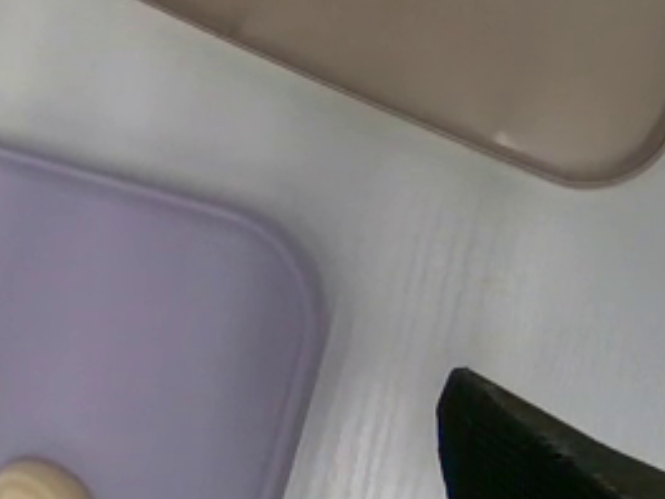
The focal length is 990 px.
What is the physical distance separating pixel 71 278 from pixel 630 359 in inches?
6.67

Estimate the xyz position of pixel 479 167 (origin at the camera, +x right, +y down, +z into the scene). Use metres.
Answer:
(0.041, -0.023, 0.296)

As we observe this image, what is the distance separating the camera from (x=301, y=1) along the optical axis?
30.9cm

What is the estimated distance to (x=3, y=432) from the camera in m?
0.318

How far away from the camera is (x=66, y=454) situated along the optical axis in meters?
0.313

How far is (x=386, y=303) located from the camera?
29.9 cm

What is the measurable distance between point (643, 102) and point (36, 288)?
0.192 metres

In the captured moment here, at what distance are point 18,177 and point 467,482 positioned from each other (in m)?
0.226

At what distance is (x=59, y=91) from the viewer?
1.061ft

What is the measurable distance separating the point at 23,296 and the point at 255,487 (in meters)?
0.100

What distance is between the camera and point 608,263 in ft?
0.946

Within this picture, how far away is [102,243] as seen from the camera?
1.034 feet

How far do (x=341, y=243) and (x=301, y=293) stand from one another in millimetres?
19

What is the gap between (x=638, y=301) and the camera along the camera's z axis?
11.27 inches

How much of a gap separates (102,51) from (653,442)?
8.01 inches

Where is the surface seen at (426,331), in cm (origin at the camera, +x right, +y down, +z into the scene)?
(2.6, 2.4, 29.6)

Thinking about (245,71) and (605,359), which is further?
(245,71)

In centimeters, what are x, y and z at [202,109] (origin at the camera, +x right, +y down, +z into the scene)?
(-4.2, -4.5, 31.3)

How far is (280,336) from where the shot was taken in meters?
0.302

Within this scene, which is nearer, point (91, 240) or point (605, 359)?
point (605, 359)
